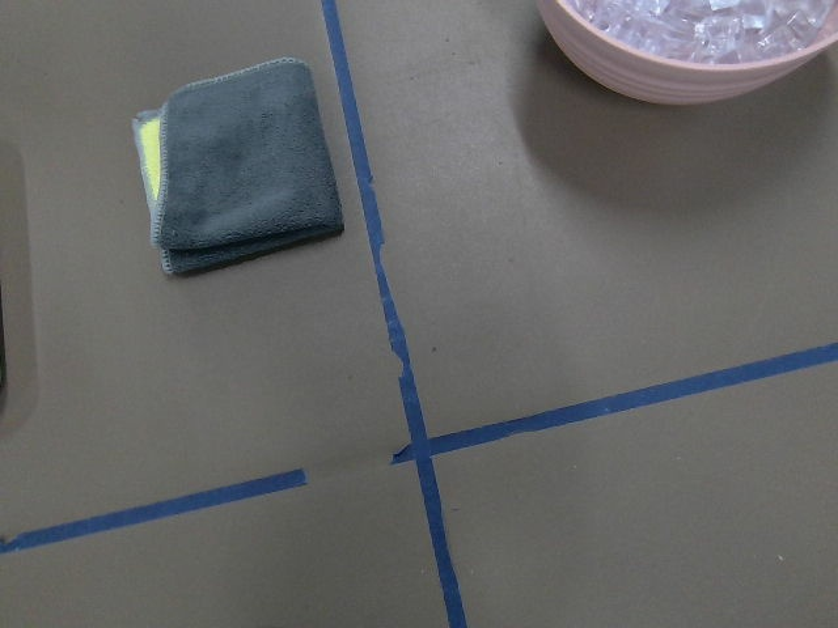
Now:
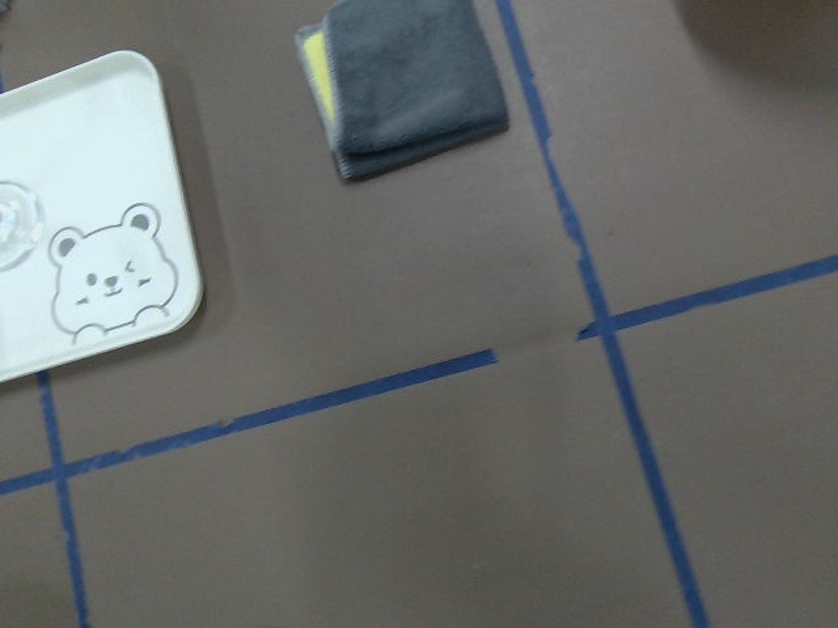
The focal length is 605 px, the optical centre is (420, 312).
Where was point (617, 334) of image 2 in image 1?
[432, 459]
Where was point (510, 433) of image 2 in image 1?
[313, 565]
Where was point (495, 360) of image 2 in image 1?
[303, 482]
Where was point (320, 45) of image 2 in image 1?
[156, 132]
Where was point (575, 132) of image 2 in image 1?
[407, 242]
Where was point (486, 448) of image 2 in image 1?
[286, 580]
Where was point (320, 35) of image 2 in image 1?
[157, 122]
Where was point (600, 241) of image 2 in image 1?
[424, 357]
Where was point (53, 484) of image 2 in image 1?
out of view
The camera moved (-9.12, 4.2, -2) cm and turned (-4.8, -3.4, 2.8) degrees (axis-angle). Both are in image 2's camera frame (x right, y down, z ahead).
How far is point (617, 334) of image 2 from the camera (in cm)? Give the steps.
Same point in image 1: (432, 459)
Lens distortion: small
Without the rotation = (432, 459) rotated by (4.8, 3.4, -2.8) degrees = (473, 405)
Disparity in x = 473 - 617 = -144 px
Pixels from centre = 473 - 420 = 53 px
Depth = (focal length * move right - pixels from centre * move ahead) / disparity = (605 * (-9.12) - 53 * (-2)) / (-144) = (-5517.6 - (-106)) / (-144) = -5411.6 / (-144) = 37.6 cm
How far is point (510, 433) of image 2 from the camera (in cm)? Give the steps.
Same point in image 1: (313, 565)
Lens distortion: small
Without the rotation = (313, 565) rotated by (4.8, 3.4, -2.8) degrees = (363, 509)
Disparity in x = 363 - 510 = -147 px
Pixels from centre = 363 - 420 = -57 px
Depth = (focal length * move right - pixels from centre * move ahead) / disparity = (605 * (-9.12) - (-57) * (-2)) / (-147) = (-5517.6 - 114) / (-147) = -5631.6 / (-147) = 38.3 cm
